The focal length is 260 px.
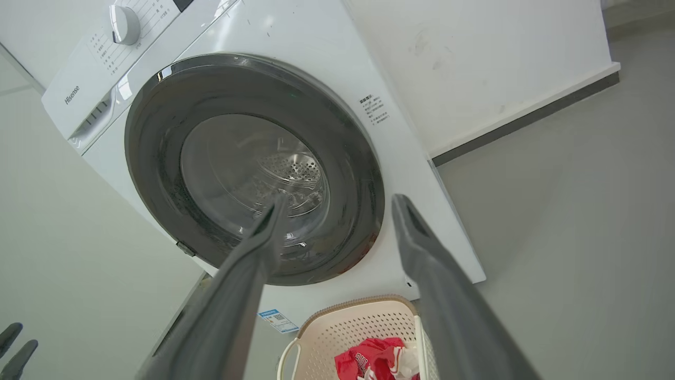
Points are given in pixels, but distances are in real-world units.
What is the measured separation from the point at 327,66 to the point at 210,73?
163 millimetres

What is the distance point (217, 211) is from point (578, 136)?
1.045 metres

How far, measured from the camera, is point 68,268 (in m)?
0.976

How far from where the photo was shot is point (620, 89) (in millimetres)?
798

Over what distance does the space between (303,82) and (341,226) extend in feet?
0.856

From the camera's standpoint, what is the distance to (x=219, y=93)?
1.258ft

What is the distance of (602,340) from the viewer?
41.1cm

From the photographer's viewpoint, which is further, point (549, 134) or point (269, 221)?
point (549, 134)

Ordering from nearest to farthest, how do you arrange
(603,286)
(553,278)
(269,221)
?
(269,221) → (603,286) → (553,278)

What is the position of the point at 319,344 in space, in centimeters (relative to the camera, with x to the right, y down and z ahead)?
(-3.6, 37.5, 62.2)

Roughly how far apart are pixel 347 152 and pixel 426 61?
0.676 meters

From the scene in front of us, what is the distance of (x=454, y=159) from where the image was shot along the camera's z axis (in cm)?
104.2

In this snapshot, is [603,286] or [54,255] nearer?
[603,286]

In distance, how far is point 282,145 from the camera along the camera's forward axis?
1.626 feet

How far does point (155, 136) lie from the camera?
448 mm

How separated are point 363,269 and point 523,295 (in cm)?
34.1

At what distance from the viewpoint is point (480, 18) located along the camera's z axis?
0.790 metres

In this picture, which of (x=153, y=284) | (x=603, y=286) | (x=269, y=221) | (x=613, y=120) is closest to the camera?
(x=269, y=221)

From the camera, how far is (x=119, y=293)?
1.080 m

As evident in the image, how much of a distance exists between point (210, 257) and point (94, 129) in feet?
1.131

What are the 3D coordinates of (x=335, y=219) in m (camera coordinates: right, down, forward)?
(0.000, 0.057, 0.492)

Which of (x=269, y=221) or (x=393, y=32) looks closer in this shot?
(x=269, y=221)

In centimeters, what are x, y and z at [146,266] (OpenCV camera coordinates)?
(-88.1, 36.3, 119.9)
